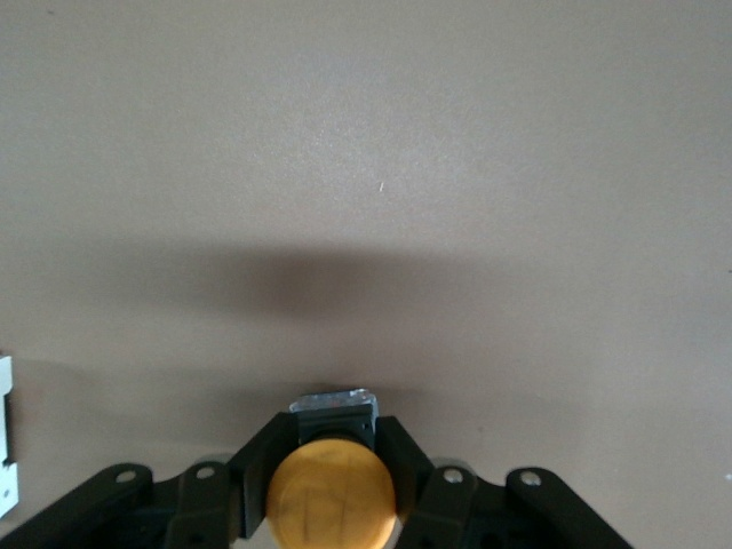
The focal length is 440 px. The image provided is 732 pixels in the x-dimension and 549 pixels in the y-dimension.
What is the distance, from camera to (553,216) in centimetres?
20.0

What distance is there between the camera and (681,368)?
212mm

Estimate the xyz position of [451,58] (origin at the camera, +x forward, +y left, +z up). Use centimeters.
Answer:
(19.0, -3.5, 9.4)

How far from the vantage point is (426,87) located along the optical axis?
0.19 m

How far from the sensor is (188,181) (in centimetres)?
19.1

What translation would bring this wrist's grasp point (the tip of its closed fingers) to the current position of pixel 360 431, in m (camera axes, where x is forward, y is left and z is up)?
(-0.004, -0.008, 0.004)

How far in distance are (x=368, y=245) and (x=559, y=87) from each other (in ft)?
0.36

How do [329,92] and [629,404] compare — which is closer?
[329,92]

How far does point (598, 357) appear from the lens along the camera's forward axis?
0.21m

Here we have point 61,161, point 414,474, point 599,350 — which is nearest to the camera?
point 414,474

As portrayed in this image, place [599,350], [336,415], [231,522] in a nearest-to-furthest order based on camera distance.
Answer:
[231,522], [336,415], [599,350]

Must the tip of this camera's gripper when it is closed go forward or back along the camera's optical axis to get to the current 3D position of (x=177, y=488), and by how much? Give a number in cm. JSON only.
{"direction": "back", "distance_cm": 5.5}

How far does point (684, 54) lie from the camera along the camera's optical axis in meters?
0.19

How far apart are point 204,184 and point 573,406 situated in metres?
0.20

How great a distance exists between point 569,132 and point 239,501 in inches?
7.53

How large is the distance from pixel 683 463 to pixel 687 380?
1.70 inches

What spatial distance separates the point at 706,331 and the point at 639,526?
0.341 ft

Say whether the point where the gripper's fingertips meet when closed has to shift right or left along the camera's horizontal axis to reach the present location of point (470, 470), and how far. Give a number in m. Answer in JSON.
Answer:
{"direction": "right", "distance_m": 0.038}

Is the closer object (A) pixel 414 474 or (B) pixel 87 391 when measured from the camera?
(A) pixel 414 474

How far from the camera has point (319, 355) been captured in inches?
8.00

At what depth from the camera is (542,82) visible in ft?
0.63

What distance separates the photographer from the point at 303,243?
19.6 cm

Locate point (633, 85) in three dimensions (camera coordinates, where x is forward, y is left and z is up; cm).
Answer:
(19.4, -11.7, 8.5)

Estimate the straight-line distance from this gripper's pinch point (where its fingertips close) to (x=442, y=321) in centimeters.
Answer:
7.1

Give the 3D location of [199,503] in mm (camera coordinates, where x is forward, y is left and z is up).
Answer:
(99, 38, -51)

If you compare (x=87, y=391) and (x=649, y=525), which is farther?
(x=649, y=525)
